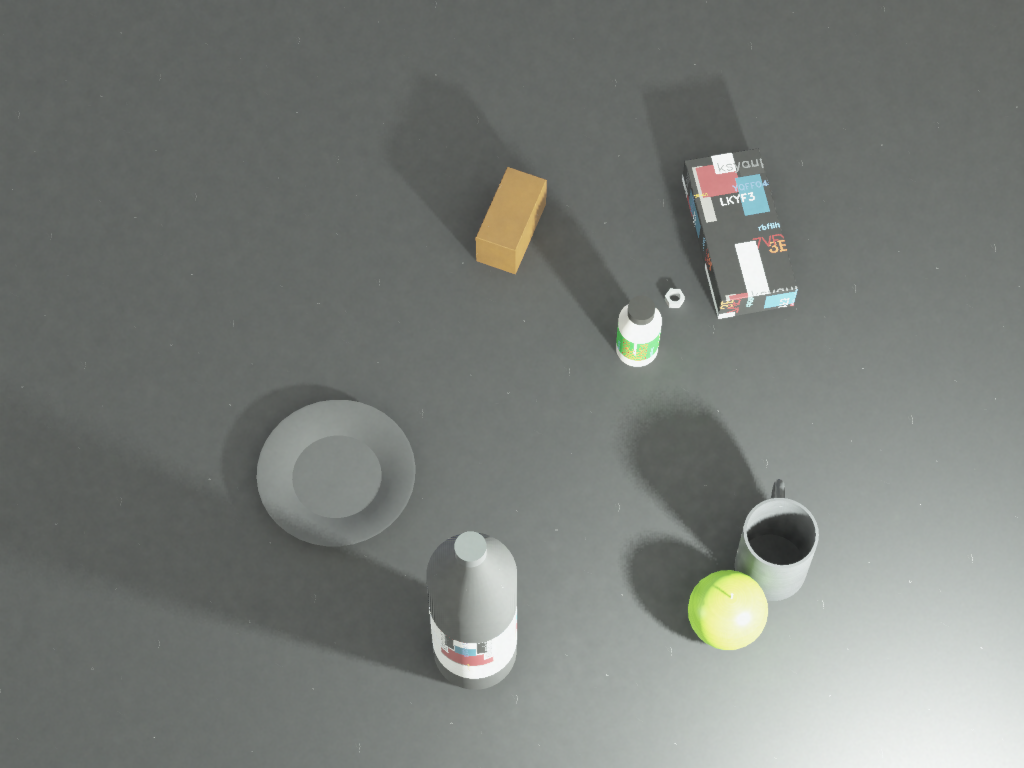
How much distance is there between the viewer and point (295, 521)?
7.928ft

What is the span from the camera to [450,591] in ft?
6.978

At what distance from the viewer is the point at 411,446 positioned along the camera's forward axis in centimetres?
246.7

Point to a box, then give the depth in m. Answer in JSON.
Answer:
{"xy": [511, 220], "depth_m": 2.520}

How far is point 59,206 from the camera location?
2593mm

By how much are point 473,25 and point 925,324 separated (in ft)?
2.141

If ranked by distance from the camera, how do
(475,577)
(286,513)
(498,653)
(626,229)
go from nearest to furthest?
(475,577) → (498,653) → (286,513) → (626,229)

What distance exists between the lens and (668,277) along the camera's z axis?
255.5 cm

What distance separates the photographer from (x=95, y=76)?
2667 millimetres

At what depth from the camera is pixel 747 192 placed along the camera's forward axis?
2.551 metres

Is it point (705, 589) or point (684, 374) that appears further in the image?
point (684, 374)

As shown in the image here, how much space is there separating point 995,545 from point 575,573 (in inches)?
17.94

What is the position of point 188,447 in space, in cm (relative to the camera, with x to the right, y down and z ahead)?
(-35.7, 7.0, 246.6)

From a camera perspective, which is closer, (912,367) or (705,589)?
(705,589)

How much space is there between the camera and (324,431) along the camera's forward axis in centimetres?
246.7

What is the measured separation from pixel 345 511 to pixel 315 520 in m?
0.034

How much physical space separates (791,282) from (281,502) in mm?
617

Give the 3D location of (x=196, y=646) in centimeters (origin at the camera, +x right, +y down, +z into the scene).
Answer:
(-33.4, 27.8, 237.1)
